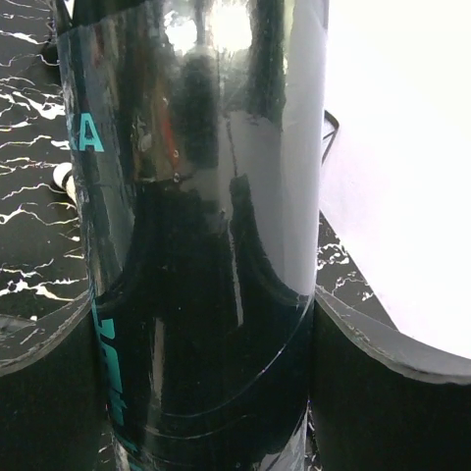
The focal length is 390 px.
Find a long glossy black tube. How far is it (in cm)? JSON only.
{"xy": [193, 97], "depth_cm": 7.2}
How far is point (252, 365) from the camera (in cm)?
9.0
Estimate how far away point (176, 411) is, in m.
0.091
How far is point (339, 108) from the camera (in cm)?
62.3
